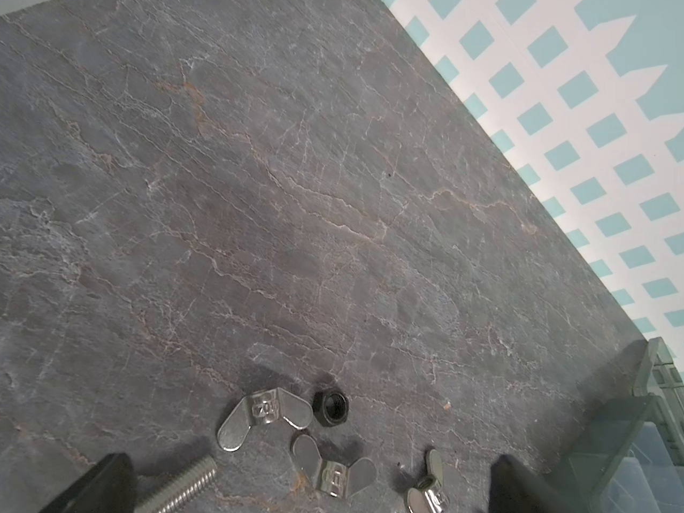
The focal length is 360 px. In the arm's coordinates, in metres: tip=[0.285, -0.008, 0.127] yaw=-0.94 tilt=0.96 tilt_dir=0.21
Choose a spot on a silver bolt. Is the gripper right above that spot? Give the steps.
Silver bolt: pixel (159, 506)
Going straight down, the gripper lands at: (189, 452)
Gap right in the picture ~ -0.015 m
Gap up in the picture ~ -0.020 m
Picture right, in the arm's axes = (cos(yaw), sin(yaw)) = (cos(-0.94), sin(-0.94)) = (0.590, -0.808)
Picture up, in the arm's axes = (-sin(yaw), cos(yaw)) = (0.808, 0.590)
Move = gap right * picture right + gap up * picture up = -0.015 * (0.590, -0.808) + (-0.020) * (0.808, 0.590) = (-0.025, 0.000) m
Goal = tip + move = (0.285, -0.008) + (-0.025, 0.000) = (0.260, -0.008) m
Distance to move = sqrt((-0.025)**2 + 0.000**2) = 0.025 m
Lined up (within 0.02 m)? 0.025 >= 0.02, so no
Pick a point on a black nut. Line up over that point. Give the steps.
Black nut: pixel (330, 406)
Going straight down, the gripper lands at: (189, 452)
Gap right in the picture ~ 0.088 m
Gap up in the picture ~ 0.022 m
Picture right, in the arm's axes = (cos(yaw), sin(yaw)) = (cos(-0.94), sin(-0.94)) = (0.590, -0.808)
Picture up, in the arm's axes = (-sin(yaw), cos(yaw)) = (0.808, 0.590)
Move = gap right * picture right + gap up * picture up = 0.088 * (0.590, -0.808) + 0.022 * (0.808, 0.590) = (0.070, -0.058) m
Goal = tip + move = (0.285, -0.008) + (0.070, -0.058) = (0.355, -0.066) m
Distance to move = sqrt(0.070**2 + (-0.058)**2) = 0.091 m
Lined up before the move (within 0.02 m)? 0.091 >= 0.02, so no
